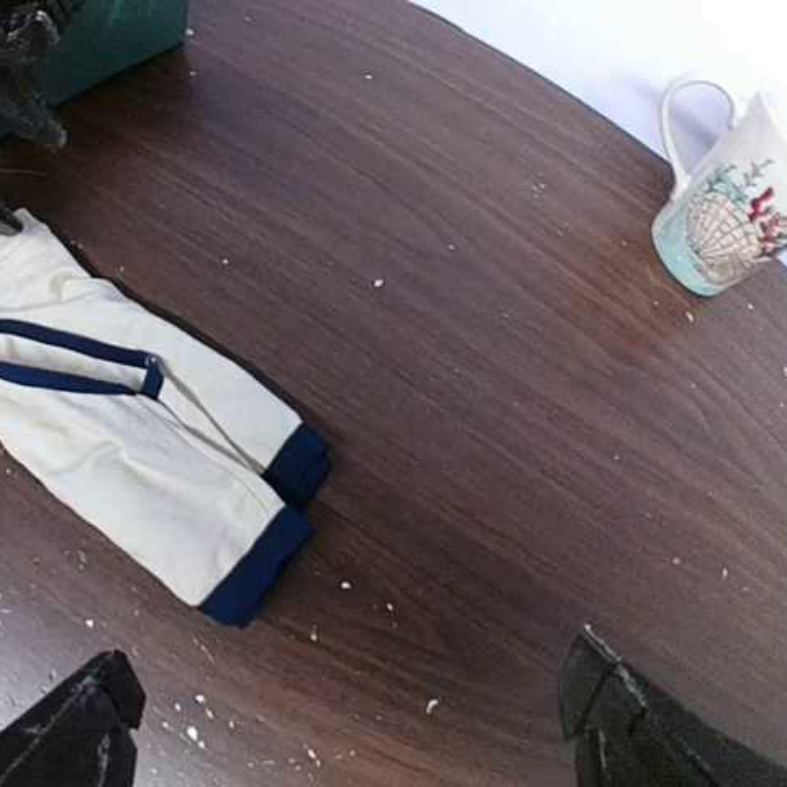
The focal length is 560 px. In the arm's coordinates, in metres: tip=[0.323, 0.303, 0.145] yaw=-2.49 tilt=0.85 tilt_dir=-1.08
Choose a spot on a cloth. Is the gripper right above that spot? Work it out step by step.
Cloth: pixel (140, 425)
Where the gripper would land: (292, 652)
Error right in the picture ≈ -0.065 m
Error up in the picture ≈ 0.088 m
Picture right, in the arm's axes = (cos(yaw), sin(yaw)) = (cos(-2.49), sin(-2.49)) = (-0.795, -0.606)
Picture up, in the arm's axes = (-sin(yaw), cos(yaw)) = (0.606, -0.795)
Move = error right · picture right + error up · picture up = -0.065 · (-0.795, -0.606) + 0.088 · (0.606, -0.795) = (0.105, -0.031) m
New position = tip + move = (0.323, 0.303) + (0.105, -0.031) = (0.428, 0.272) m
Length of the move = √(0.105² + (-0.031)²) = 0.109 m
Lined up (within 0.02 m)? 0.109 ≥ 0.02, so no
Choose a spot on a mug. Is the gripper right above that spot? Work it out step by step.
Mug: pixel (763, 189)
Where the gripper would land: (292, 652)
Error right in the picture ≈ 0.255 m
Error up in the picture ≈ 0.218 m
Picture right, in the arm's axes = (cos(yaw), sin(yaw)) = (cos(-2.49), sin(-2.49)) = (-0.795, -0.606)
Picture up, in the arm's axes = (-sin(yaw), cos(yaw)) = (0.606, -0.795)
Move = error right · picture right + error up · picture up = 0.255 · (-0.795, -0.606) + 0.218 · (0.606, -0.795) = (-0.071, -0.328) m
New position = tip + move = (0.323, 0.303) + (-0.071, -0.328) = (0.252, -0.025) m
Length of the move = √((-0.071)² + (-0.328)²) = 0.336 m
Lined up (within 0.02 m)? 0.336 ≥ 0.02, so no
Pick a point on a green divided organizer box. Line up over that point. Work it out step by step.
Green divided organizer box: pixel (122, 33)
Where the gripper would land: (292, 652)
Error right in the picture ≈ -0.124 m
Error up in the picture ≈ 0.329 m
Picture right, in the arm's axes = (cos(yaw), sin(yaw)) = (cos(-2.49), sin(-2.49)) = (-0.795, -0.606)
Picture up, in the arm's axes = (-sin(yaw), cos(yaw)) = (0.606, -0.795)
Move = error right · picture right + error up · picture up = -0.124 · (-0.795, -0.606) + 0.329 · (0.606, -0.795) = (0.298, -0.186) m
New position = tip + move = (0.323, 0.303) + (0.298, -0.186) = (0.621, 0.117) m
Length of the move = √(0.298² + (-0.186)²) = 0.351 m
Lined up before the move (within 0.02 m)? 0.351 ≥ 0.02, so no
